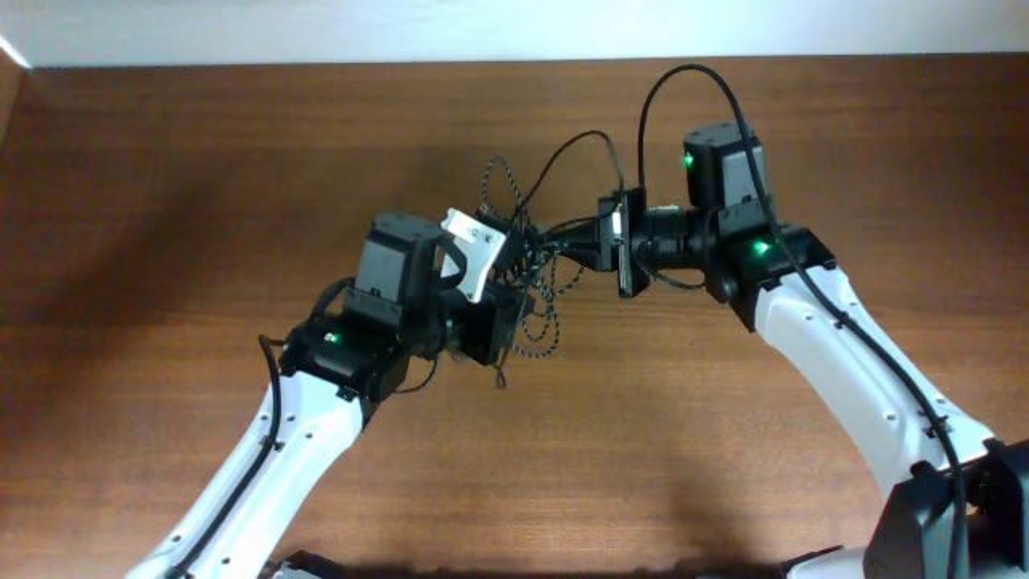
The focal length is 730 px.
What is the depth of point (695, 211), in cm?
67.6
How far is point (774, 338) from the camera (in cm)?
56.4
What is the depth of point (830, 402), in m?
0.518
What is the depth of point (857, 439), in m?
0.494
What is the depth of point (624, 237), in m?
0.673
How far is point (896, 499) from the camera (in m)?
0.422
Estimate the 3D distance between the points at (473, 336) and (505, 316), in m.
0.039
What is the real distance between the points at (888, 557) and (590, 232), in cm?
35.8
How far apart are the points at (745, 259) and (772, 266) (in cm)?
2.1
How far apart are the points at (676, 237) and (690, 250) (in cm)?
1.8
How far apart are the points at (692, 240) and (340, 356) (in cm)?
32.6
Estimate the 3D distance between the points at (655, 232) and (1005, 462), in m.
0.327
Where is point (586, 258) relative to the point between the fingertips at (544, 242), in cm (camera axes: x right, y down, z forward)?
3.8, 1.8, -4.6
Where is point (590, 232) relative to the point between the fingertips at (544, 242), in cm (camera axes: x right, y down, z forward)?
4.1, -0.5, -5.7
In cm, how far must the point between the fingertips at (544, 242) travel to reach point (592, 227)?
7.4
